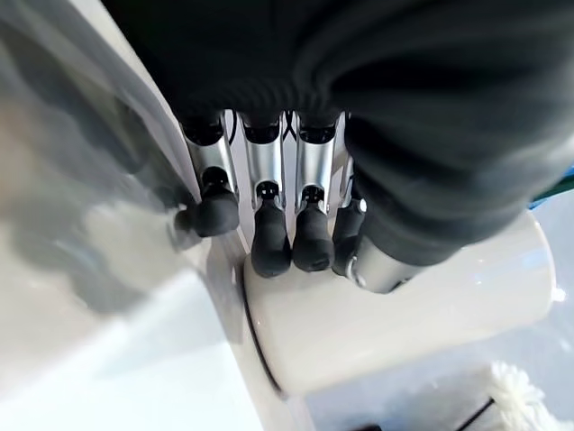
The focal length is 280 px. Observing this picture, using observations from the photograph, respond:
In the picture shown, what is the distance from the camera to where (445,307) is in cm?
14.1

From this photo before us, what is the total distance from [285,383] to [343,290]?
2.48 inches

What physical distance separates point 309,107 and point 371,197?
2.8 centimetres

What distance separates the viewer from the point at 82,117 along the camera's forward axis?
0.232 feet

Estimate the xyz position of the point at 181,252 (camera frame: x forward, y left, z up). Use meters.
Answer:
(0.101, 0.038, -0.014)

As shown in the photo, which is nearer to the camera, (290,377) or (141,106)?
(141,106)

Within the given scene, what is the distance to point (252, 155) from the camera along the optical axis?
0.456 feet

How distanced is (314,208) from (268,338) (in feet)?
0.25

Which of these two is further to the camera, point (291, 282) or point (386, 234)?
point (291, 282)

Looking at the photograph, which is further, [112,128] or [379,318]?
[379,318]

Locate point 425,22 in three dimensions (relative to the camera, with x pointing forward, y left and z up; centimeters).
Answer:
(4.1, -2.0, 2.7)

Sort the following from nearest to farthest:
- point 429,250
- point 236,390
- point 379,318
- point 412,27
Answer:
point 412,27, point 429,250, point 236,390, point 379,318

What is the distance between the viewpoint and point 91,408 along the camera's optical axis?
4.6 centimetres

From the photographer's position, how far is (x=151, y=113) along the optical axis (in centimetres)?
12.1

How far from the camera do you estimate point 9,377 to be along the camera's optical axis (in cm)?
3.6

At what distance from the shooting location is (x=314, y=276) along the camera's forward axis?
0.487 feet

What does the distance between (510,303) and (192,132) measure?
172 millimetres

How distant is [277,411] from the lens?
149 mm

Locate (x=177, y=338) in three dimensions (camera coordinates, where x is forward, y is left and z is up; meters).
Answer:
(0.079, 0.031, -0.035)

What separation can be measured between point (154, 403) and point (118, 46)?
0.390ft

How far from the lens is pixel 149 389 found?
0.199ft

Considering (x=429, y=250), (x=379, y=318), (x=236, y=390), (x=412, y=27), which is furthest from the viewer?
(x=379, y=318)

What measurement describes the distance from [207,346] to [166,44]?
0.292ft
